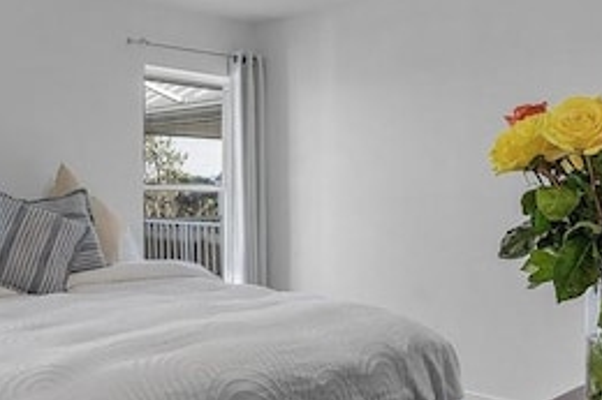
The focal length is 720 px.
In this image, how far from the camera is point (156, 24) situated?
456cm

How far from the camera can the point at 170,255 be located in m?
4.92

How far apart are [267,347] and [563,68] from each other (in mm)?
2452

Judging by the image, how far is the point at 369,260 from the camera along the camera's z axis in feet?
15.4

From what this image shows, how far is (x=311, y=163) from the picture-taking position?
500 cm

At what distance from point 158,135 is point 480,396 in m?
2.57

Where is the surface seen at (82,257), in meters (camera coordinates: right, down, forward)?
(-1.09, 0.28, 3.44)

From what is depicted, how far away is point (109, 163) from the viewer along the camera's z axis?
4284 millimetres

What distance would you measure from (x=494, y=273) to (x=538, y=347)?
1.44 feet

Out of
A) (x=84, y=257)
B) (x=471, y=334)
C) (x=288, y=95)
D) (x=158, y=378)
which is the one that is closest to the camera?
(x=158, y=378)

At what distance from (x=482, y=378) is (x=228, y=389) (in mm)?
2521

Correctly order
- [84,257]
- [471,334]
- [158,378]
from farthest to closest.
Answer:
[471,334] → [84,257] → [158,378]

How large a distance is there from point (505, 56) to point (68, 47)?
8.15 feet

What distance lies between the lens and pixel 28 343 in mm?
2168

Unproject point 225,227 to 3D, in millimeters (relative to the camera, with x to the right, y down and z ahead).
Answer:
(-561, 195, 5138)

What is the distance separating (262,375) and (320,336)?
0.37 meters

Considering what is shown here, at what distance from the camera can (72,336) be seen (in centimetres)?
228

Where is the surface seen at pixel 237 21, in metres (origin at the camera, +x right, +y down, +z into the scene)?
(-0.48, -1.30, 5.12)

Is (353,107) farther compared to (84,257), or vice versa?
(353,107)

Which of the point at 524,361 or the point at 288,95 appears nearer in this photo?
the point at 524,361

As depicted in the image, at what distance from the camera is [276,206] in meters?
5.21

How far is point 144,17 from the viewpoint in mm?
4492
